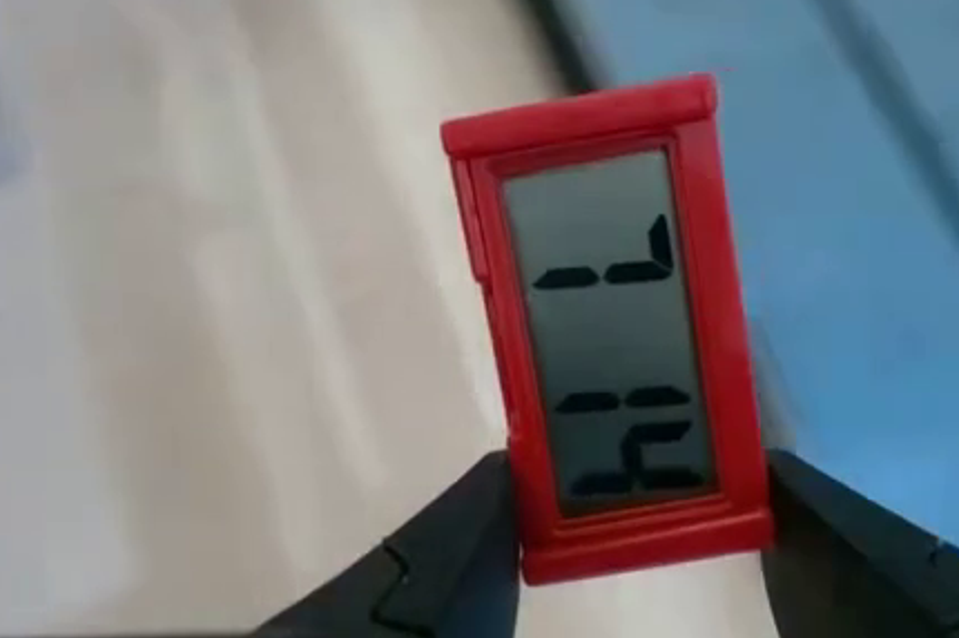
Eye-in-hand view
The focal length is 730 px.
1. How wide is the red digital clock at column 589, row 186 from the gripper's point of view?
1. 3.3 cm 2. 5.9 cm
1.
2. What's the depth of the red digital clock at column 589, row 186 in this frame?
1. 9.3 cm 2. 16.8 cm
1.
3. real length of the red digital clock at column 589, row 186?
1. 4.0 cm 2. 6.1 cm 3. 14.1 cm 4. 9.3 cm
2.
